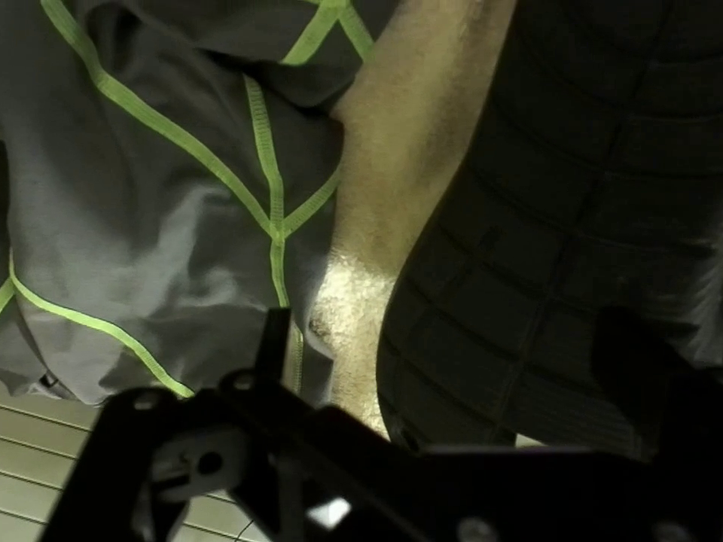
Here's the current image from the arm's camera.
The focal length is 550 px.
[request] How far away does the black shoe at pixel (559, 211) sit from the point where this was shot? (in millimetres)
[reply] 164 millimetres
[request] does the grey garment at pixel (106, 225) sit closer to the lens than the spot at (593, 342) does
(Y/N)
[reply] N
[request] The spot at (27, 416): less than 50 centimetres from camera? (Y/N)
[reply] N
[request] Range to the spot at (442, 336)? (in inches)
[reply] 7.7 inches
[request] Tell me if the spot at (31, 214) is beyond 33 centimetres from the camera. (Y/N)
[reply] N
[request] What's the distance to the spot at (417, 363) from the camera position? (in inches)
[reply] 8.1 inches
